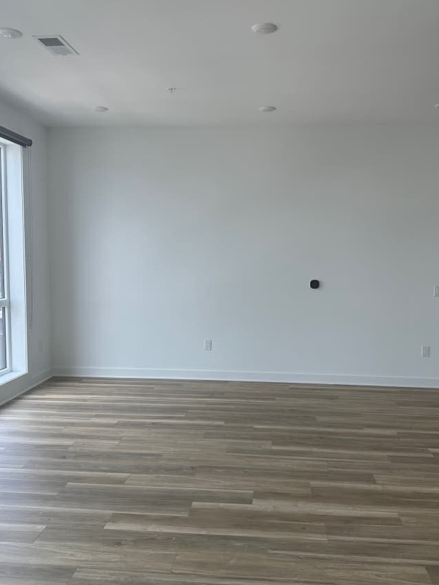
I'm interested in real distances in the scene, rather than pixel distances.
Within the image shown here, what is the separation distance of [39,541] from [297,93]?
3.77 meters

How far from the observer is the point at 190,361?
5880 millimetres

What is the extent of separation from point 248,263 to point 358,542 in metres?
3.57

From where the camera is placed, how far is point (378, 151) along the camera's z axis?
18.1ft

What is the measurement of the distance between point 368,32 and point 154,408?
3484 millimetres

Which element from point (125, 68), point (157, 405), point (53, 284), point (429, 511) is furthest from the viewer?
point (53, 284)

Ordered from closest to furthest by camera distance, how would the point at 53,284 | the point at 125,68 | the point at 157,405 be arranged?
the point at 125,68
the point at 157,405
the point at 53,284

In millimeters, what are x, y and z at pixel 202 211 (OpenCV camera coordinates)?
(-185, -895, 5754)

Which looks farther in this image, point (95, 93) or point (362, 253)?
point (362, 253)

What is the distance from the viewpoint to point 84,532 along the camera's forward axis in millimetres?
2674

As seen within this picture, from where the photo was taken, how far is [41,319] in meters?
5.76

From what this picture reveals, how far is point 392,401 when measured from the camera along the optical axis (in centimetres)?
501

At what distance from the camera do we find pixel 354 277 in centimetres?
560

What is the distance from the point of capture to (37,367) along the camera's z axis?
570cm

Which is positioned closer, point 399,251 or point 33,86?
point 33,86

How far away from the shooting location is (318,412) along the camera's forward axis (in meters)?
4.68

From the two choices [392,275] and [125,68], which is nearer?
[125,68]

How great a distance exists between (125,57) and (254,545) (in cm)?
322

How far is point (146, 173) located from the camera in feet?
19.0

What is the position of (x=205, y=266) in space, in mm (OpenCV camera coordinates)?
(-155, -291, 5777)

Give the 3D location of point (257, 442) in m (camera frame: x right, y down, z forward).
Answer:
(0.29, 1.15, 3.95)

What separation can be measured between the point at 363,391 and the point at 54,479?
3302 mm

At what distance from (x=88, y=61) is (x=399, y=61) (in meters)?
2.21
